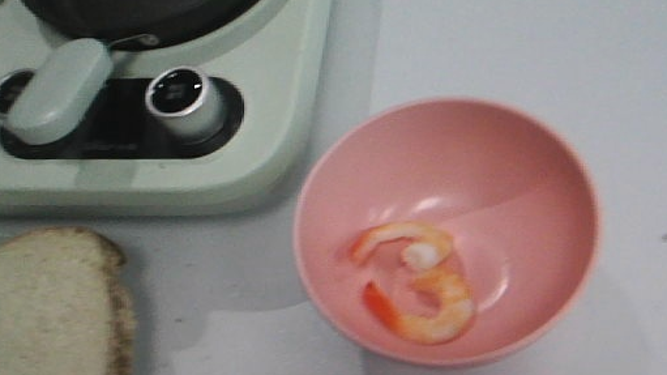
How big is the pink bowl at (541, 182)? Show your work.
Actual size ≈ 13.2 cm
Opposite edges: (295, 232), (597, 232)
Size in the image = 597 − 295 = 302 px
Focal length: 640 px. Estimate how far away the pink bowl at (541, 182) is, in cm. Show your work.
Distance from the camera = focal length × actual size ÷ size in the image = 640 × 13.2 ÷ 302 = 28.0 cm
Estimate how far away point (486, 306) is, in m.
0.32
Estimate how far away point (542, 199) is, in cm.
31.2
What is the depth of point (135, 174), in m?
0.32
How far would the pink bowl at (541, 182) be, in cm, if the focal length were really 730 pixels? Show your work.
Distance from the camera = focal length × actual size ÷ size in the image = 730 × 13.2 ÷ 302 = 31.9 cm
